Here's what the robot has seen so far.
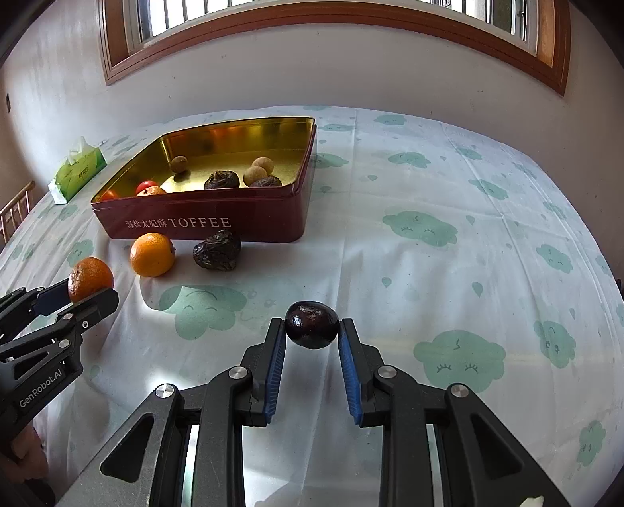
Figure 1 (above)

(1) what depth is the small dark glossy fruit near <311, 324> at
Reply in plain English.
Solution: It's about 10.8 centimeters away.
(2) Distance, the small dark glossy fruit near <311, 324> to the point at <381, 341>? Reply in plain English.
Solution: Approximately 5.7 centimeters.
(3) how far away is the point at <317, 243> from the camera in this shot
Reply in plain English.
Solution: The depth is 19.7 centimeters.
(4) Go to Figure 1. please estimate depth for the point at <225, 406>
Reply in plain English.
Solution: Close to 5.9 centimeters.
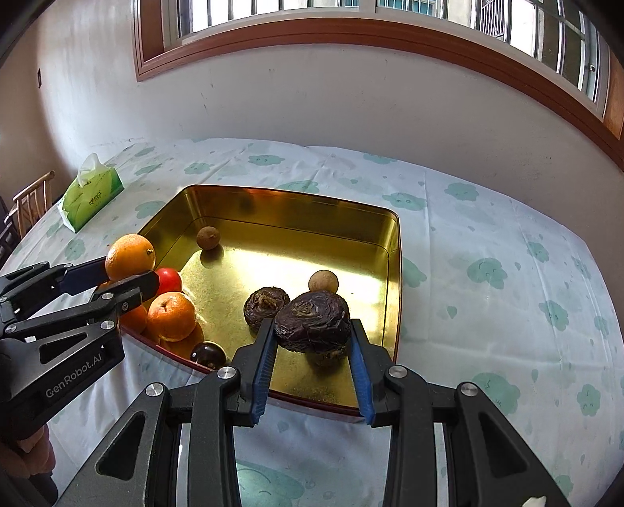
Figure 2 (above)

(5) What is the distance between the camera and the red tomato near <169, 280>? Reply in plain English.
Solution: Depth: 19.0 centimeters.
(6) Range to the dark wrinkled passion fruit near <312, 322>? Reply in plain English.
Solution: Roughly 10.5 centimeters.
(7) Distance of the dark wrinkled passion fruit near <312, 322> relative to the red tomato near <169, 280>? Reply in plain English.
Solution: ~15.2 centimeters
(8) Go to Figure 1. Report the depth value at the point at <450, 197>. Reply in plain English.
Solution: I'd say 24.3 centimeters.
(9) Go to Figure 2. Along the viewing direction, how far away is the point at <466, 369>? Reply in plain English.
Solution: About 15.8 centimeters from the camera.
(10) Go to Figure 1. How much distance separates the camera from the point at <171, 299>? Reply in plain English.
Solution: I'd estimate 16.3 centimeters.
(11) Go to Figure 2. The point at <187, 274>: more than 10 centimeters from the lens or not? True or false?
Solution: true
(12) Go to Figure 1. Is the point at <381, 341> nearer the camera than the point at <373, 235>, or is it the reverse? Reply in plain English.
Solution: The nearer one is the point at <381, 341>.
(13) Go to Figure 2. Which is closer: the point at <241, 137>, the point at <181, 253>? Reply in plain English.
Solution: Should be the point at <181, 253>.
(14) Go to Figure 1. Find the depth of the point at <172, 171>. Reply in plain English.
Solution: The camera is 28.8 centimeters from the point at <172, 171>.
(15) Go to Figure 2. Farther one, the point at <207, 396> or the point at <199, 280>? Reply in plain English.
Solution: The point at <199, 280> is the more distant one.
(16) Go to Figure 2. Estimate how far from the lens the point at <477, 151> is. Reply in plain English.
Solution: 42.7 centimeters from the camera.
